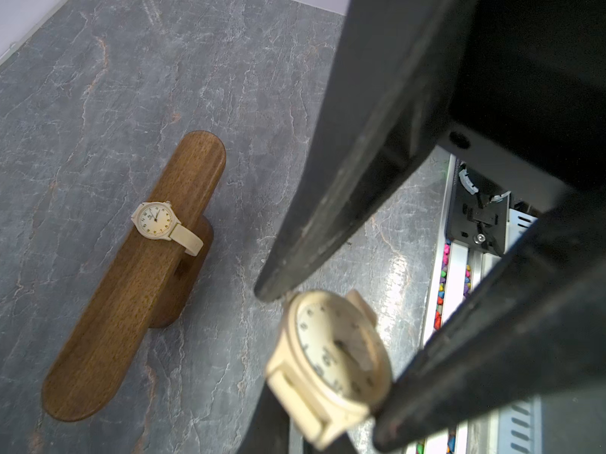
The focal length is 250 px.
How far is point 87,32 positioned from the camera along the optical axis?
0.414 meters

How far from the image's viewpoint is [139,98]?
37.6 cm

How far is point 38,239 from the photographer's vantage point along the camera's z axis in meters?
0.297

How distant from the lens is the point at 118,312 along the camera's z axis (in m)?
0.203

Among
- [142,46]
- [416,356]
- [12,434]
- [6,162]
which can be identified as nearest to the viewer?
[416,356]

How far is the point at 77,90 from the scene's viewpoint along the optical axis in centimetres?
37.2

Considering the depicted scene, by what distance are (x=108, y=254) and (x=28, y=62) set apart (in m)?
0.357

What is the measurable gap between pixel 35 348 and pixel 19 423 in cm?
6.3

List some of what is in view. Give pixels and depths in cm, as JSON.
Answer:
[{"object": "stand", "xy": [127, 299], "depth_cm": 20.8}]

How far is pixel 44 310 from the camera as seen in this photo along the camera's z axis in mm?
273

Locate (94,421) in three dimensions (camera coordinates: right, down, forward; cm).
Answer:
(-20.8, 18.1, 24.5)

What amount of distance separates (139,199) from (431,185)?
39.6 cm

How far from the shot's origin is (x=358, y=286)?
12.22 inches

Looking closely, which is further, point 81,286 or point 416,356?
point 81,286

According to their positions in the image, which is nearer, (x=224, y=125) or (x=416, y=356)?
(x=416, y=356)

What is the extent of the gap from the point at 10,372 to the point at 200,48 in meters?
0.475

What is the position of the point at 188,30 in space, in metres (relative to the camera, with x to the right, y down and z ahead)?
(-0.202, -0.322, 0.432)

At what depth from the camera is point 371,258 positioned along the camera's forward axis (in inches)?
12.71
